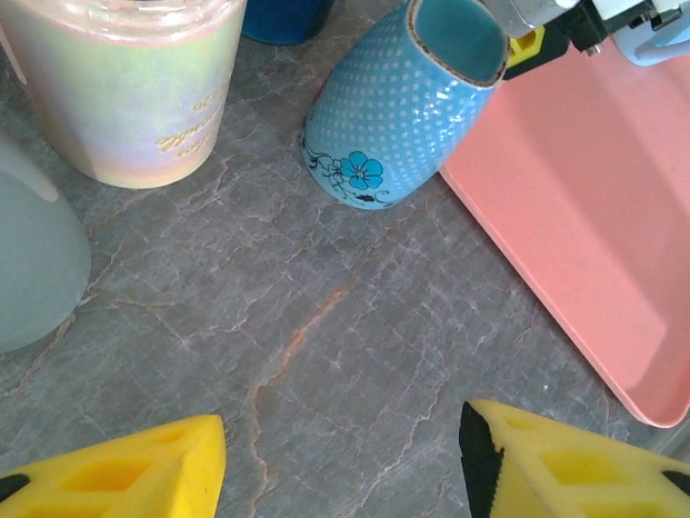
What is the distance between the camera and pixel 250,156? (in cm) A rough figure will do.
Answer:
Approx. 25cm.
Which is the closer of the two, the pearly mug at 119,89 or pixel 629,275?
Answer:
The pearly mug at 119,89.
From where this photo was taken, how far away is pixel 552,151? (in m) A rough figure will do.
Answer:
Approx. 0.34m.
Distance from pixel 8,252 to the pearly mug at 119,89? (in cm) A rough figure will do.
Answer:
Approx. 6cm.
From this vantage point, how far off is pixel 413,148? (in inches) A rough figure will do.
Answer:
Approx. 8in.
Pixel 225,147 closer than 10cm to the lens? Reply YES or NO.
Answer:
NO.
